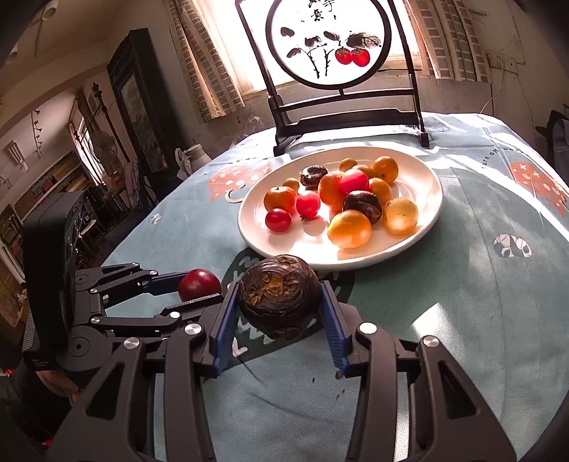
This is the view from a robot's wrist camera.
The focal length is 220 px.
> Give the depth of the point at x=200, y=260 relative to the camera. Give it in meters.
0.284
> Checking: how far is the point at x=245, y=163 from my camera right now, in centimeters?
51.1
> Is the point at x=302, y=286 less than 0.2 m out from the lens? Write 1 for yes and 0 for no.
1
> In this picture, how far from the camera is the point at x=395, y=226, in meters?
0.185
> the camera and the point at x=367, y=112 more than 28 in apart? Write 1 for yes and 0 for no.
0
